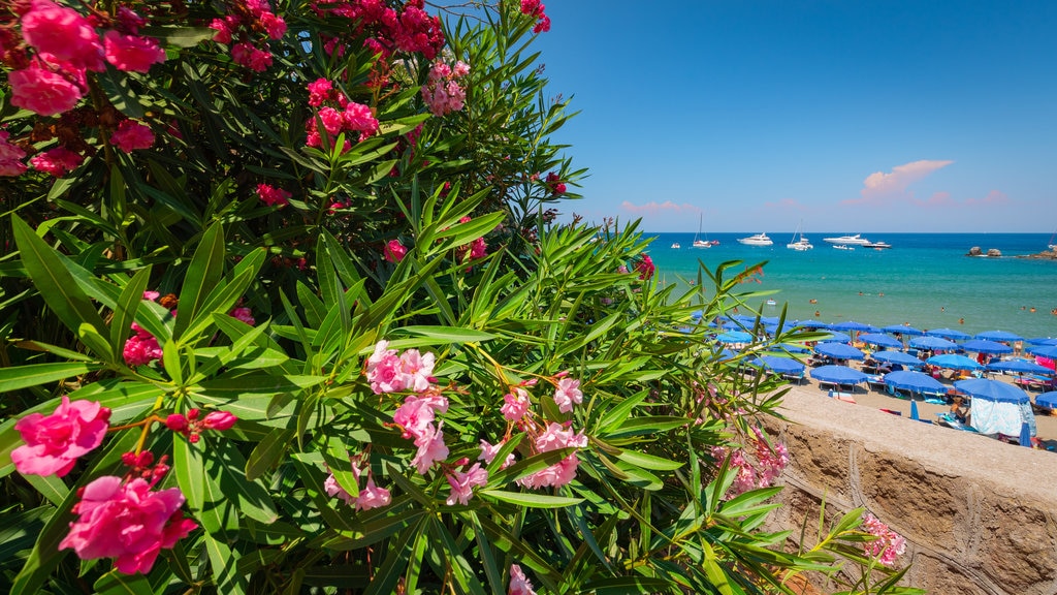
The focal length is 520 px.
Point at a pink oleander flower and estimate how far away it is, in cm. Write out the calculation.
Position in the image: (126, 523)
Edges: (70, 527), (193, 521)
Apparent span = √((193 - 70)² + (527 - 521)²) = 123 px
Physical span ≈ 7.0 cm
Depth = focal length · physical span / apparent span = 520 · 7.0 / 123 = 29.6 cm
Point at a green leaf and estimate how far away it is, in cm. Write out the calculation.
Position in the image: (55, 281)
Edges: (10, 216), (100, 334)
Apparent span = √((100 - 10)² + (334 - 216)²) = 148 px
Physical span ≈ 9.5 cm
Depth = focal length · physical span / apparent span = 520 · 9.5 / 148 = 33.4 cm
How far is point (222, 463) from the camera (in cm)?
35.6
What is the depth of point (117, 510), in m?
0.287
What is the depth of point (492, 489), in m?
0.438
